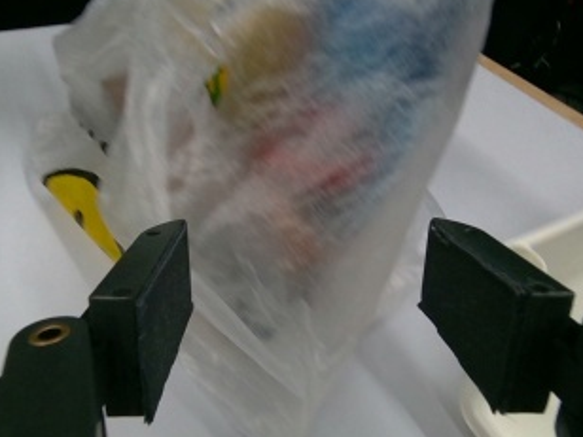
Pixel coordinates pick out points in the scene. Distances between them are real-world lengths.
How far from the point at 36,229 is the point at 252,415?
6.65 inches

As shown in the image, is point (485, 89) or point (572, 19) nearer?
point (485, 89)

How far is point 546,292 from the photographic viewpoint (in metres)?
0.068

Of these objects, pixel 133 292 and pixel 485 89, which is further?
pixel 485 89

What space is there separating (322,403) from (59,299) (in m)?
0.148

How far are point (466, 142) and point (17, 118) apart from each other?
363 mm

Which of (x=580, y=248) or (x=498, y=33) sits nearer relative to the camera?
(x=580, y=248)

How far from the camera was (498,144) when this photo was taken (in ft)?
1.183

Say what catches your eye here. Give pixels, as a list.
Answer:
- bag (298, 180)

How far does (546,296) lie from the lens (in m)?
0.068

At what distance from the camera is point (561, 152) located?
36.4 centimetres

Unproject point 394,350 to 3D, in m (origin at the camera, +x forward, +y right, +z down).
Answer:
(0.222, 0.055, 0.071)

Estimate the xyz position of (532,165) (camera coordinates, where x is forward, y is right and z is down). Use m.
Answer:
(0.347, 0.198, -0.044)

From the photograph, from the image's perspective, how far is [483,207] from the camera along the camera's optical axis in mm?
306

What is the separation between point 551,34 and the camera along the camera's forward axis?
1.599 meters

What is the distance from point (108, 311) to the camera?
0.064 m

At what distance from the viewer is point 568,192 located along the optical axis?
0.331 m

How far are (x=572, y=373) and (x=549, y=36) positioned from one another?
1.940 m
